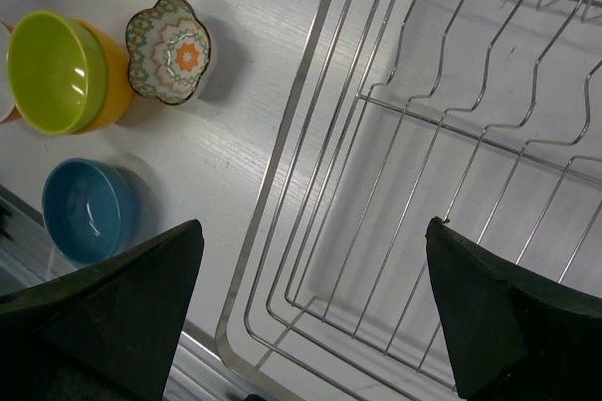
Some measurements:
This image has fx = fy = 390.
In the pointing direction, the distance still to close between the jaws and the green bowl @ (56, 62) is 26 centimeters.
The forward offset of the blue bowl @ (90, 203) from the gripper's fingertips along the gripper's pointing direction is 19 centimeters.
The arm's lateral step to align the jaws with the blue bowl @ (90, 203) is 27 centimeters to the left.
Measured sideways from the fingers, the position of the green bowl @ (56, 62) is 27 centimeters to the left.
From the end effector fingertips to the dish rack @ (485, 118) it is 21 centimeters.
